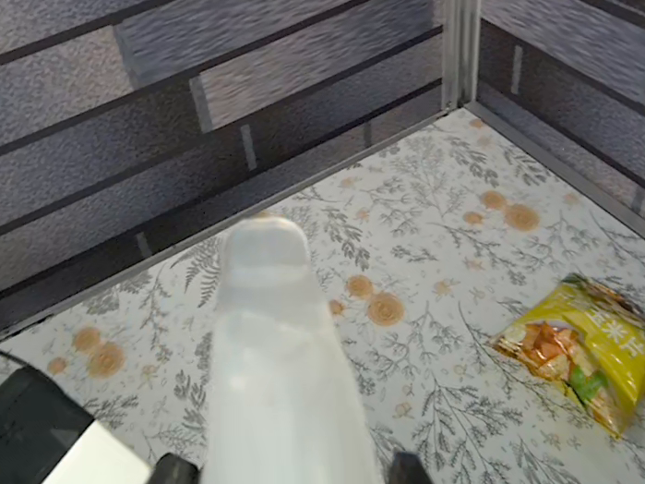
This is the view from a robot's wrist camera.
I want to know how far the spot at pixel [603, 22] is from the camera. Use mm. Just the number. 684
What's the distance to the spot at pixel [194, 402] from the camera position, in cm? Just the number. 63.9
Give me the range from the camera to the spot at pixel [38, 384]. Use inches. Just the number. 6.3
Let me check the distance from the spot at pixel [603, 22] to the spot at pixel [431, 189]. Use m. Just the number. 0.265
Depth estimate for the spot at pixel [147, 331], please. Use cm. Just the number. 69.8
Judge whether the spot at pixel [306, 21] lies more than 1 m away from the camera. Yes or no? no
